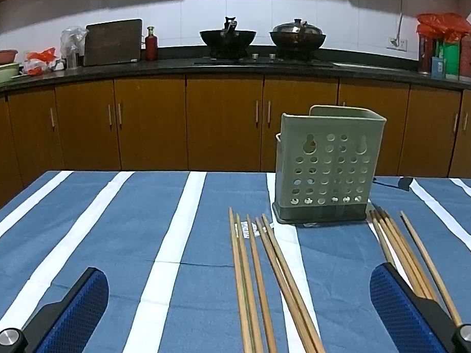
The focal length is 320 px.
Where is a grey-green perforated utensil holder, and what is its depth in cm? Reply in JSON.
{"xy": [327, 149], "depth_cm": 37.7}
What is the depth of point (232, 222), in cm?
40.8
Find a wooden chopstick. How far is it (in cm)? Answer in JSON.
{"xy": [244, 260], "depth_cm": 33.7}
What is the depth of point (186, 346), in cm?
23.0
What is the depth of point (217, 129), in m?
1.597
